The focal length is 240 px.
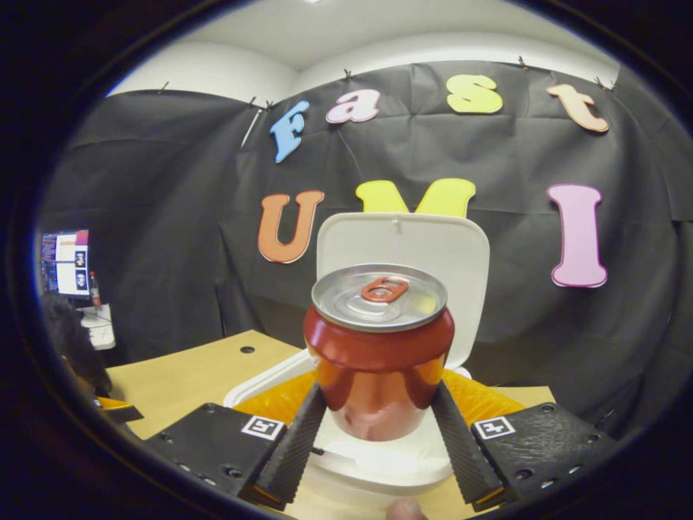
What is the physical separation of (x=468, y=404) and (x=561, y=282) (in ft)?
1.762

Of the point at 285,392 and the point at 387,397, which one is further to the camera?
the point at 285,392

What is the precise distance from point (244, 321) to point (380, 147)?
1014mm

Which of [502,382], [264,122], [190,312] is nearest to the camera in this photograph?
[502,382]

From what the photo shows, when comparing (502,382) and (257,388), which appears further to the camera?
(502,382)

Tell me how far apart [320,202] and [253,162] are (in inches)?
22.90

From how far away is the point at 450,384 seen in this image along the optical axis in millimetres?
102

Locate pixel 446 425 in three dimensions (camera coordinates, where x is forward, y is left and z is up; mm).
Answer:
(73, -42, -88)

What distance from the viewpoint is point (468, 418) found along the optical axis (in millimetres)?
66

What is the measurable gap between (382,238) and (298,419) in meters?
0.208

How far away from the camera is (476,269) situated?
0.672ft

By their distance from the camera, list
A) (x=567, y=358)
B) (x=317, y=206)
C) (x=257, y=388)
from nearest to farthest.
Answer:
(x=257, y=388) < (x=567, y=358) < (x=317, y=206)

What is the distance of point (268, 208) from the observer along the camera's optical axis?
936 millimetres

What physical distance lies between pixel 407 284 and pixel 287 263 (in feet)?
2.644

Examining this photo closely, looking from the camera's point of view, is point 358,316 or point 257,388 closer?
point 358,316

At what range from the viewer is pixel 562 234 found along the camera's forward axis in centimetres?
36.9

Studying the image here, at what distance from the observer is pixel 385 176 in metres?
0.658

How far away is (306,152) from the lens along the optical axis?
0.859 meters

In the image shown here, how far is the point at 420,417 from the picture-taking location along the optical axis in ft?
0.328

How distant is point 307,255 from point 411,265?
0.613 metres

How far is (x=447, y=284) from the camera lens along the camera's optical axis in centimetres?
22.1

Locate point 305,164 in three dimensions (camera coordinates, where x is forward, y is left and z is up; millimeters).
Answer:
(856, 178, 438)

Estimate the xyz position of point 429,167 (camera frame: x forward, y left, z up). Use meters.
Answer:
(0.587, -0.231, 0.310)
